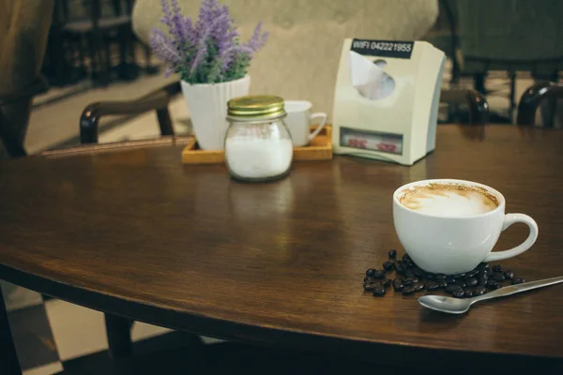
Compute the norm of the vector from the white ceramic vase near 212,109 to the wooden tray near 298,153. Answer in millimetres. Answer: 133 mm
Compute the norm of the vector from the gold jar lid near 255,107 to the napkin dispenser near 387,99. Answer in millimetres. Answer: 177 mm
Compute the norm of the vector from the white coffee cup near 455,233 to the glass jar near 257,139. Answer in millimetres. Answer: 348 mm
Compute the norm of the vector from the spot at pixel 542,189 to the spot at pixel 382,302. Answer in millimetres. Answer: 315 mm
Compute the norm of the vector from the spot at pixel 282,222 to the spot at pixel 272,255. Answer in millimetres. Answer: 79 mm
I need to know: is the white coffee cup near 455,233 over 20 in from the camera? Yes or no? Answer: yes
